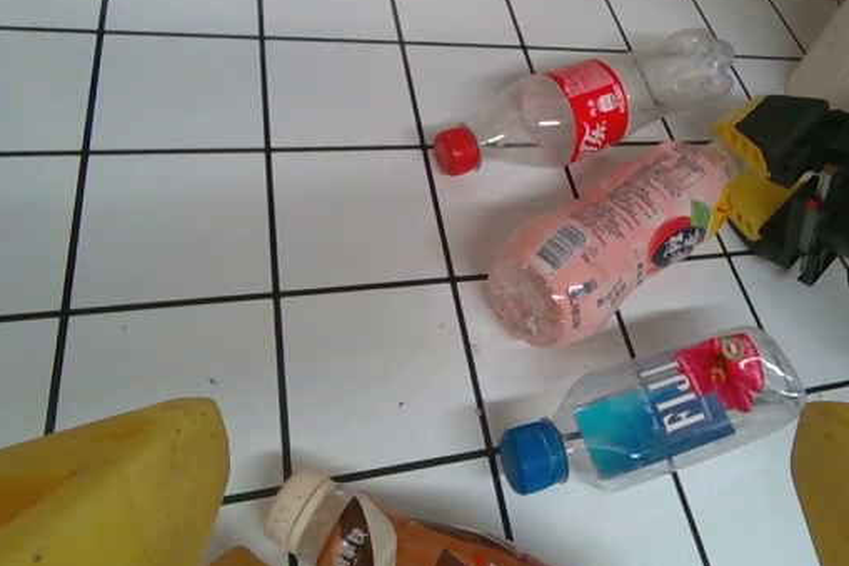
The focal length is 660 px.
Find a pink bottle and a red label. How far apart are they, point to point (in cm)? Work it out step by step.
Pink bottle: pixel (564, 272), depth ≈ 34.0 cm
Red label: pixel (594, 92), depth ≈ 43.5 cm
Offset in the image plane ≈ 11.1 cm
Depth offset = 43.5 - 34.0 = 9.5 cm
Distance = √(offset in the image plane² + depth offset²) = √(11.1² + 9.5²) = 14.6 cm
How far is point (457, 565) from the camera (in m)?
0.260
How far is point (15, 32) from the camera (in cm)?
40.9
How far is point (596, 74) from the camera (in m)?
0.443
